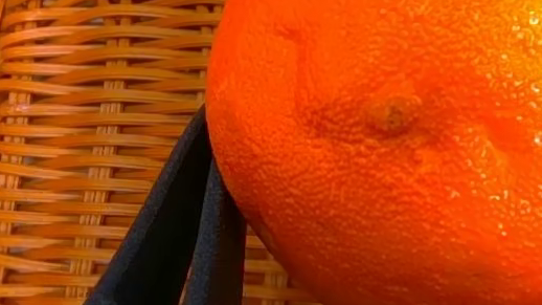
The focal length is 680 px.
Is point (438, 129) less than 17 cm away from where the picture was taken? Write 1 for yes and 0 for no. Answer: 1
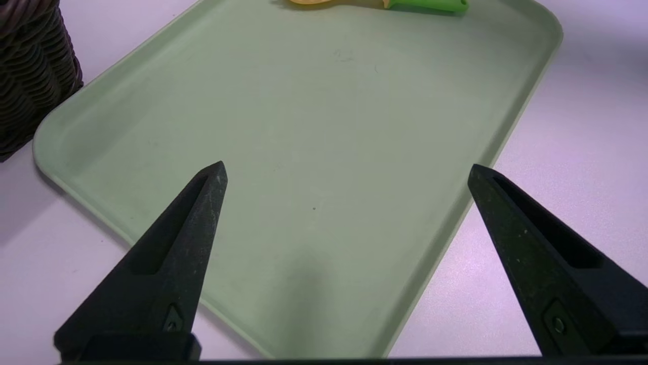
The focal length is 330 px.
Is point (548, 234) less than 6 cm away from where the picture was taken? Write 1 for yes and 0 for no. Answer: 0
